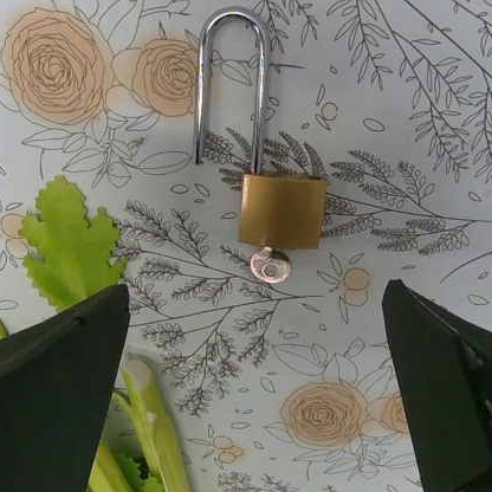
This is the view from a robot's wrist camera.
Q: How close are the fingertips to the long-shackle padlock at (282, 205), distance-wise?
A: 3.5cm
